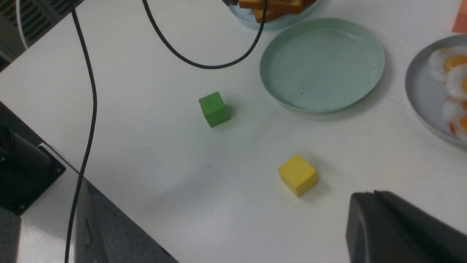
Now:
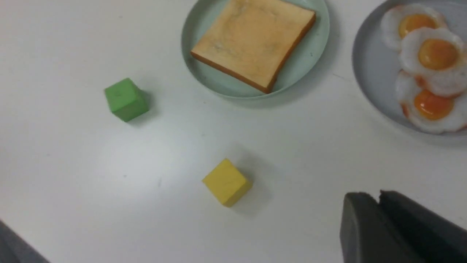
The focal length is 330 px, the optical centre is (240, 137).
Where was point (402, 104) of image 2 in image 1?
[450, 124]
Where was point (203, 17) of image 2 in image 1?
[278, 53]
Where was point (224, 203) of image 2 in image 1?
[296, 189]
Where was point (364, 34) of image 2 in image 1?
[415, 68]
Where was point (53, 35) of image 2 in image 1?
[155, 62]
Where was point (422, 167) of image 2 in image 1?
out of view
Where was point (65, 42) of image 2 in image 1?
[165, 68]
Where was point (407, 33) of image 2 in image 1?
[452, 69]
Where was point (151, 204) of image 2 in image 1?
[229, 191]
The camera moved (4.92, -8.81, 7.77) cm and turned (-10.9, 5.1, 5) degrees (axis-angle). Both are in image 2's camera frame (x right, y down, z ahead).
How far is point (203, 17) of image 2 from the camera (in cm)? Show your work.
Match in image 1: (278, 53)
Lens distortion: small
Corrected for the turn = (278, 53) rotated by (10.9, -5.1, -5) degrees = (239, -19)
Shift in x = 239 − 203 = 36 px
Pixels from centre = 239 − 240 = -1 px
Depth = (focal length × move right − pixels from centre × move ahead) / shift = (330 × 4.92 − (-1) × 7.77) / 36 = (1623.6 − (-7.77)) / 36 = 1631.37 / 36 = 45.3 cm
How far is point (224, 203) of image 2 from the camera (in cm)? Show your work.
Match in image 1: (296, 189)
Lens distortion: small
Corrected for the turn = (296, 189) rotated by (10.9, -5.1, -5) degrees = (267, 122)
Shift in y = 122 − 203 = -81 px
Pixels from centre = 122 − 137 = -15 px
Depth = (focal length × move down − pixels from centre × move ahead) / shift = (330 × (-8.81) − (-15) × 7.77) / (-81) = (-2907.3 − (-116.55)) / (-81) = -2790.75 / (-81) = 34.5 cm
